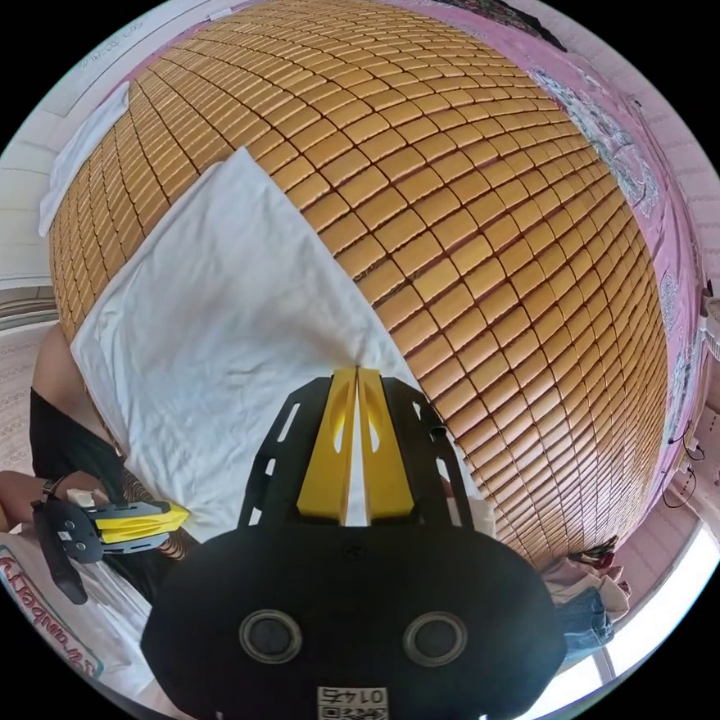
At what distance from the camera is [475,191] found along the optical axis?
0.154m

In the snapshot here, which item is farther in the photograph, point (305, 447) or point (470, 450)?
point (470, 450)

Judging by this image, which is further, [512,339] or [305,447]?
[512,339]

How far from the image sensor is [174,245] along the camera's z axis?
153 mm

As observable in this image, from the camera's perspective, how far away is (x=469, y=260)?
16.5 centimetres

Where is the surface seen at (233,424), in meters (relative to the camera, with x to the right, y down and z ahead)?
(-0.113, 0.056, 0.180)

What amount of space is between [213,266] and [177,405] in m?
0.133

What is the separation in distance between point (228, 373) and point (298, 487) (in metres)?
0.147

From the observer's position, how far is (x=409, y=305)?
0.171 metres

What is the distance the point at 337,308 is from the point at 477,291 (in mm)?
113

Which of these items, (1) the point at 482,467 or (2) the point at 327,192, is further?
(1) the point at 482,467

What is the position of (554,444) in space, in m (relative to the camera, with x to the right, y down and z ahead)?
(0.219, 0.091, 0.191)

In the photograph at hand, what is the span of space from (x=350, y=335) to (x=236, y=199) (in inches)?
6.03

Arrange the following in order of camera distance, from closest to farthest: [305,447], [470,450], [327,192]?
[305,447] < [327,192] < [470,450]

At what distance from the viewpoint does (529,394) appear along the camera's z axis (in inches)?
7.22

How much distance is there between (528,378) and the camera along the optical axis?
7.11 inches

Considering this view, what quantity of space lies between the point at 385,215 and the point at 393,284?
0.057 metres

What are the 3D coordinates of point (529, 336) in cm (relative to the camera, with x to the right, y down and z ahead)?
(15.3, -2.3, 17.5)

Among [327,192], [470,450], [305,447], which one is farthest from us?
[470,450]

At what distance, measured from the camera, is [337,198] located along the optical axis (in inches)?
6.13

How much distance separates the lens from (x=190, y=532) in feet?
0.669

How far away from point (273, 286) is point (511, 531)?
15.05 inches

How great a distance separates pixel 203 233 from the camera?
15.4cm
